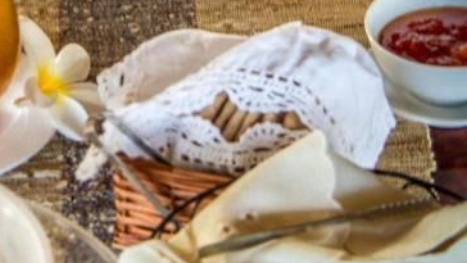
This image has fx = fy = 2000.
Operator: Checking: how far is the spot at (x=177, y=163) from my camera right now?
A: 5 feet
B: 1 foot
C: 10 feet
D: 3 feet
Robot: A
Operator: Checking: how far is the wicker basket seen at (x=182, y=180) from my camera right now?
A: 2 feet
B: 5 feet
Robot: B
Operator: Checking: how far is the white cloth napkin seen at (x=252, y=86) from my camera right now?
A: 5 feet
B: 11 feet
Robot: A
Operator: Checking: how far is the spot at (x=368, y=116) from my camera right now?
Robot: 5 feet
